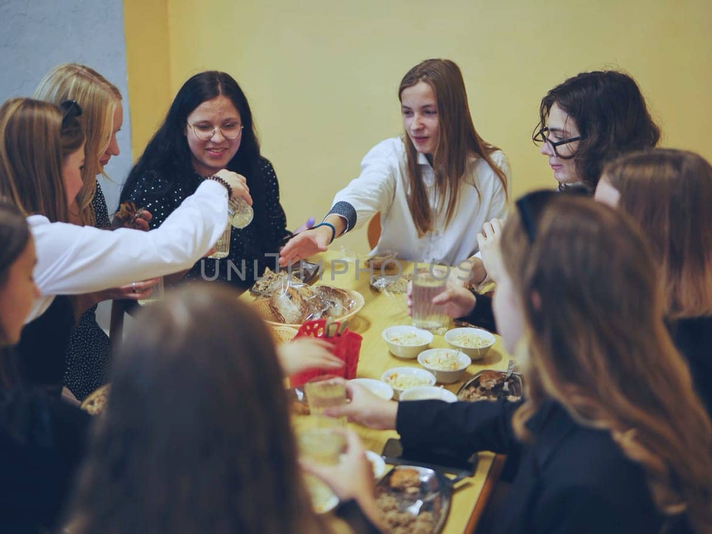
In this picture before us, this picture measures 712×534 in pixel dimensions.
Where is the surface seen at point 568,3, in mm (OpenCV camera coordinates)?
(936, -1163, 3235)

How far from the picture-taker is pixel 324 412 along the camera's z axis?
4.87 ft

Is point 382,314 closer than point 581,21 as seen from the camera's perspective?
Yes

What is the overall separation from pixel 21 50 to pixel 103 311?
1.37 metres

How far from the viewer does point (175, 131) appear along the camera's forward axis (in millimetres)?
2576

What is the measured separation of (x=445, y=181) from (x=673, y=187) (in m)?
1.42

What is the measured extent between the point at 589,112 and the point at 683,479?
1559 mm

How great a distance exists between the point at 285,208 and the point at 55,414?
2861mm

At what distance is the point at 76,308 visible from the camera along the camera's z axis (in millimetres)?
1945

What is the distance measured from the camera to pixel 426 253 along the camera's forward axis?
2896 millimetres

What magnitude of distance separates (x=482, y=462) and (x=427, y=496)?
0.63ft

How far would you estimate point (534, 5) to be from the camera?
328 cm

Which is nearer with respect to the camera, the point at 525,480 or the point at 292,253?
the point at 525,480

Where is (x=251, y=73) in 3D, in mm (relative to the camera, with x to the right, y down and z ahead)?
(-545, -1013, 3781)

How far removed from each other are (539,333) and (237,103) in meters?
1.85

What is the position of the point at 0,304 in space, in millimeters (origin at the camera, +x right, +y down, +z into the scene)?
(-581, 61, 1168)

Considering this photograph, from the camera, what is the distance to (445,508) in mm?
1326

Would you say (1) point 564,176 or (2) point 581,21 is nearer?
(1) point 564,176

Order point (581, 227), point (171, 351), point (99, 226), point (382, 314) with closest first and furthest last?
point (171, 351)
point (581, 227)
point (382, 314)
point (99, 226)

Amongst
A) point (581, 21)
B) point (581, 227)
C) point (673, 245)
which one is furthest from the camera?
point (581, 21)

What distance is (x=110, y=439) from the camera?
2.61ft

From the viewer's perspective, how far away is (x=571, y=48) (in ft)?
10.8

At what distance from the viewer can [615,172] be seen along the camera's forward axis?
1.49 meters
